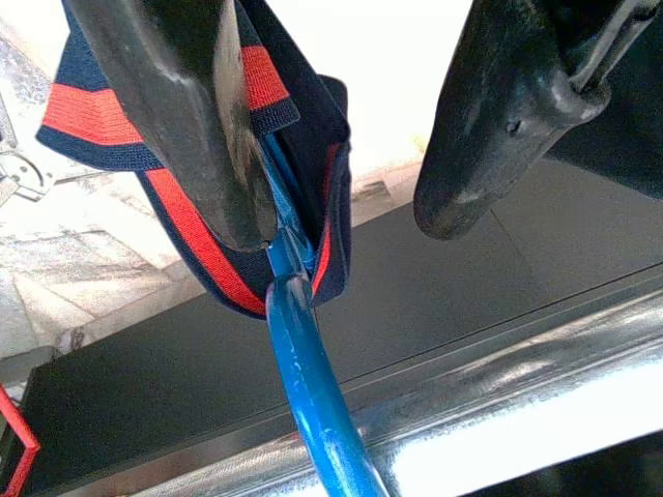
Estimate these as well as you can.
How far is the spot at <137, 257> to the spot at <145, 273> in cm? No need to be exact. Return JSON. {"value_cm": 6}
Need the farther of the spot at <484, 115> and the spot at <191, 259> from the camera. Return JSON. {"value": "spot at <191, 259>"}
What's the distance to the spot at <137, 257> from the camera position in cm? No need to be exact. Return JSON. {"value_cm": 103}
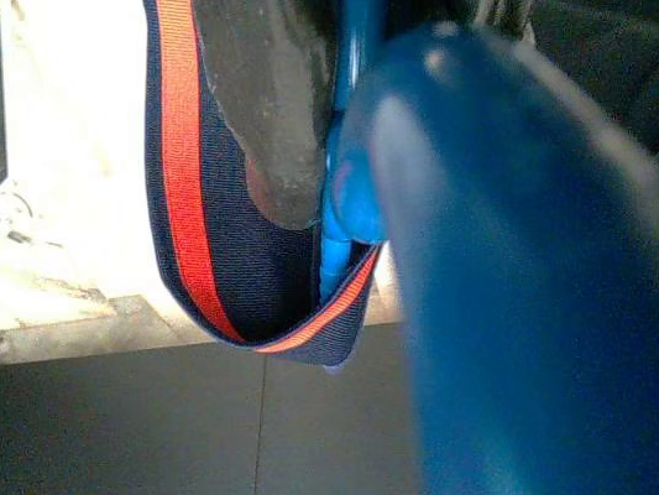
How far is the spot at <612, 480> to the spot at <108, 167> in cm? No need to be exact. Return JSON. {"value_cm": 101}
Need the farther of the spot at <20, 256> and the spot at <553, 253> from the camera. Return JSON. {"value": "spot at <20, 256>"}
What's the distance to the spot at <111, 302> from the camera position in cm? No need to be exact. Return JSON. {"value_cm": 118}
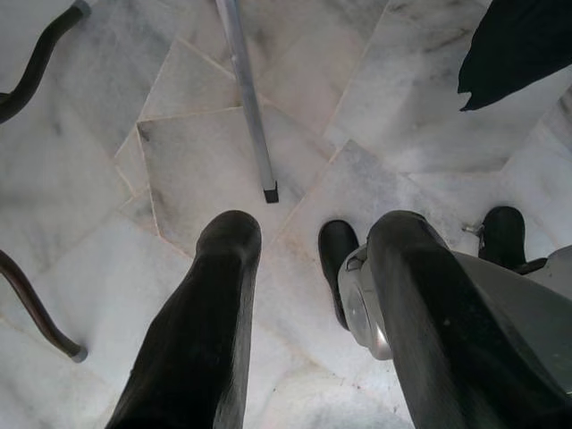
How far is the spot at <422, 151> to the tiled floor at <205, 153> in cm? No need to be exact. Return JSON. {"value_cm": 37}
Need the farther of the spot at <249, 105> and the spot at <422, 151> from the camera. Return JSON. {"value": "spot at <422, 151>"}
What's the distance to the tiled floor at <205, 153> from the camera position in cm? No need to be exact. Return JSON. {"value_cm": 62}
